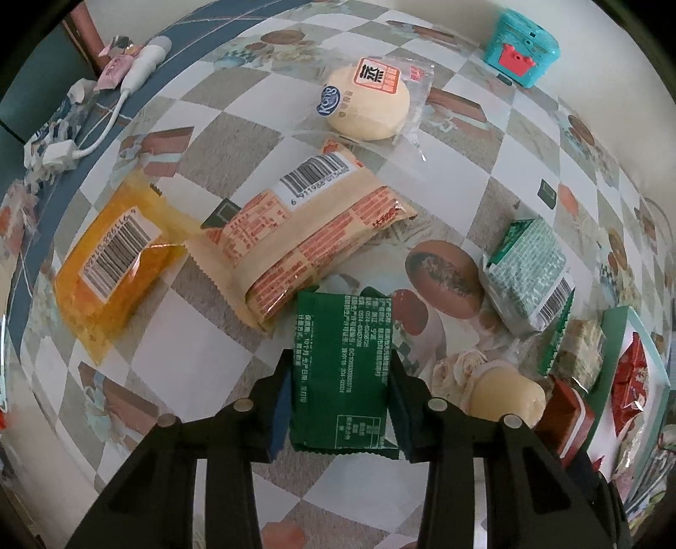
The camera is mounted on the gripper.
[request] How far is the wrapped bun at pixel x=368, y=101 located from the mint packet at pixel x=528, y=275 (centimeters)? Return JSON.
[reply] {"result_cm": 12.8}
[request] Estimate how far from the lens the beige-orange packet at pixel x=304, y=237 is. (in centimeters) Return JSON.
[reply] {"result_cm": 10.7}
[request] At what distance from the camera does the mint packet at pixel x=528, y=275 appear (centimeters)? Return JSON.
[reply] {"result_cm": 11.2}
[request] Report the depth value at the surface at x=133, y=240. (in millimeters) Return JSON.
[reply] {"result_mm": 99}
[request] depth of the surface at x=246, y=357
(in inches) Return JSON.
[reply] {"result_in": 5.0}
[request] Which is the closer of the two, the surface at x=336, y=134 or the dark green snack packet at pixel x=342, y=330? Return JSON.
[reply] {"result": "dark green snack packet at pixel x=342, y=330"}
